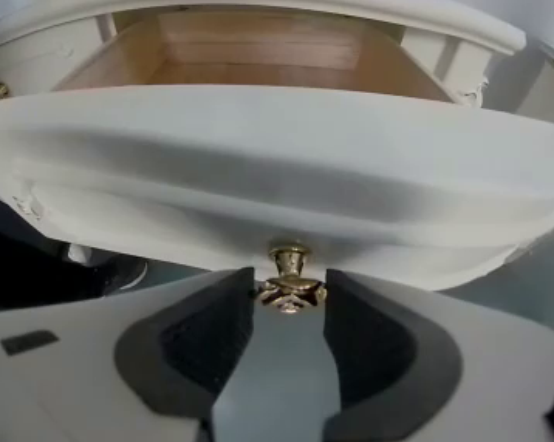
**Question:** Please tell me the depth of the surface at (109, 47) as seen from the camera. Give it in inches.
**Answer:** From where the picture was taken, the surface at (109, 47) is about 6.3 in away.

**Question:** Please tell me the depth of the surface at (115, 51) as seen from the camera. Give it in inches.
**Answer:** From where the picture was taken, the surface at (115, 51) is about 6.6 in away.

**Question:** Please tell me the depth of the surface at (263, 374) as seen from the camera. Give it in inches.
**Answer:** From where the picture was taken, the surface at (263, 374) is about 25.5 in away.

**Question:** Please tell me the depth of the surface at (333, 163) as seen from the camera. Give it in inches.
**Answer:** From where the picture was taken, the surface at (333, 163) is about 3.1 in away.

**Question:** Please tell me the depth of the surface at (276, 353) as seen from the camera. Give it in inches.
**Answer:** From where the picture was taken, the surface at (276, 353) is about 26.4 in away.

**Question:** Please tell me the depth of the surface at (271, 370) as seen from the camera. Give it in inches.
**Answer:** From where the picture was taken, the surface at (271, 370) is about 25.7 in away.

